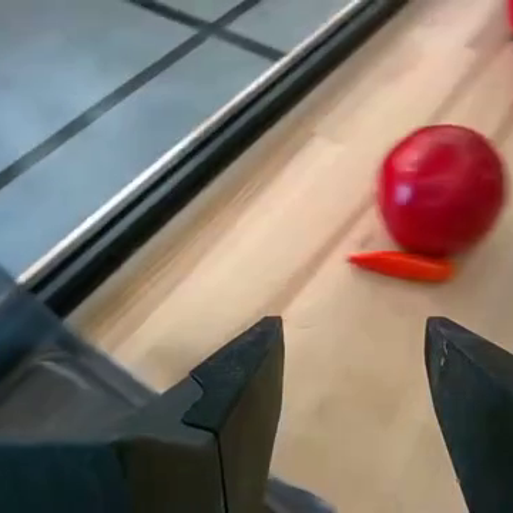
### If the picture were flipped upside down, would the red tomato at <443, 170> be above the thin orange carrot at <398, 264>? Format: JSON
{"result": "no"}

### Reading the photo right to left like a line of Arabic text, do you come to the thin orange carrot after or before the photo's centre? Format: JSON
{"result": "before"}

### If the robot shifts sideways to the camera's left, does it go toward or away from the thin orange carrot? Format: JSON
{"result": "away from"}

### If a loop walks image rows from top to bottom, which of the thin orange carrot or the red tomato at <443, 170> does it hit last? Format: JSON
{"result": "the thin orange carrot"}

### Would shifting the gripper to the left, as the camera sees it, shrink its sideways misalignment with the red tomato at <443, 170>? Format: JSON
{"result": "no"}

